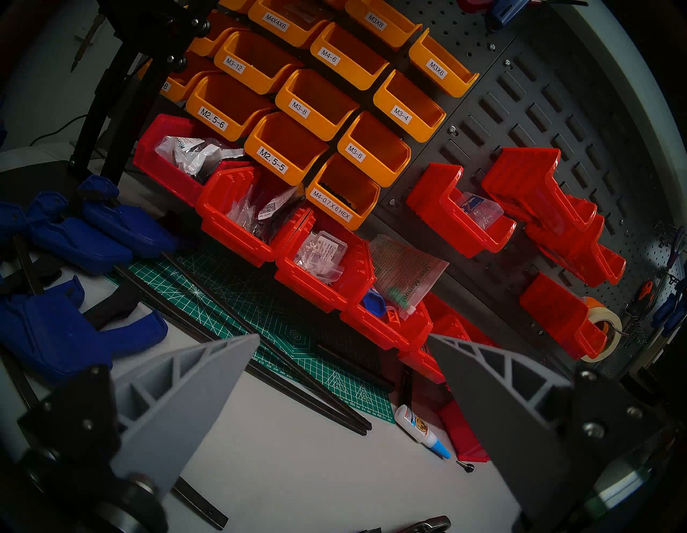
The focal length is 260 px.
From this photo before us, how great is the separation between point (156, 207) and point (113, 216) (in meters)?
0.170

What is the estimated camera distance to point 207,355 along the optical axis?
80 mm

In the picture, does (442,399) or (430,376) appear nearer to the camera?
(430,376)

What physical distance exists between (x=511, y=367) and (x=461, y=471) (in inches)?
17.60

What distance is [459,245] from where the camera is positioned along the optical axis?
0.322 metres

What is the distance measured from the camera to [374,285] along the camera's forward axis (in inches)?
15.68

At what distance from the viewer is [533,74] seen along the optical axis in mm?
355

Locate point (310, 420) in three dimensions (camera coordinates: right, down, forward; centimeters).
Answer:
(-3.6, 17.5, 28.6)

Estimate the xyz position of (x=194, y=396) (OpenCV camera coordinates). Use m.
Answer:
(-0.042, 0.037, 0.069)

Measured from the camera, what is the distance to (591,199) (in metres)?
0.429

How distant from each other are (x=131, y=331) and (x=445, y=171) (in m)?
0.381

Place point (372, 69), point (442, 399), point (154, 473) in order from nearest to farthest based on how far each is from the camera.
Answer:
point (154, 473), point (372, 69), point (442, 399)

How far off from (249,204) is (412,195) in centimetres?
24.8

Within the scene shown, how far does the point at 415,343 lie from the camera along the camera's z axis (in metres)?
0.326

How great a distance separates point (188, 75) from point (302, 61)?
0.537 feet

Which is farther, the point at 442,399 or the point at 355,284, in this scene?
the point at 442,399

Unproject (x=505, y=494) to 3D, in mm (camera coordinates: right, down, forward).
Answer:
(297, 413, 375)

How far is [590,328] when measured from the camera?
1.314 ft

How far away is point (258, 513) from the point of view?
0.564ft

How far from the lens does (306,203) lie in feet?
1.239

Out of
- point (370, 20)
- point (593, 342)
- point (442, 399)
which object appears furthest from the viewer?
point (442, 399)

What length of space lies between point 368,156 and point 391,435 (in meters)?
0.385

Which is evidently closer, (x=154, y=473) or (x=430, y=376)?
(x=154, y=473)
